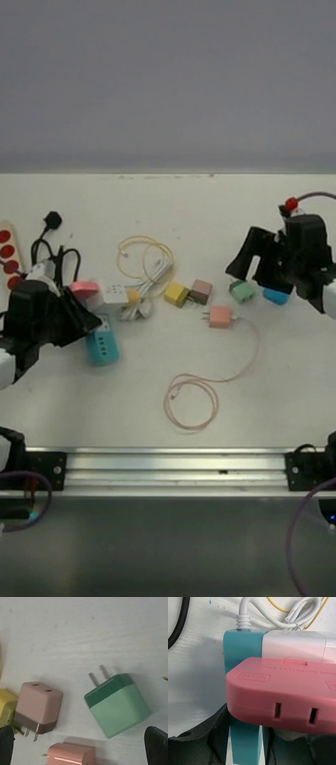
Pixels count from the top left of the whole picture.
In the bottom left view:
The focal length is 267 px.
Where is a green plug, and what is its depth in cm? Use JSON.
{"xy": [119, 704], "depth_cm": 22.1}
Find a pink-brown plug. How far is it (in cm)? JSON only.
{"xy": [39, 707], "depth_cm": 26.7}
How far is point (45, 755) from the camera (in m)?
0.304
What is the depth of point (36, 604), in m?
0.283
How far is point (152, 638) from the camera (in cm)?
22.6
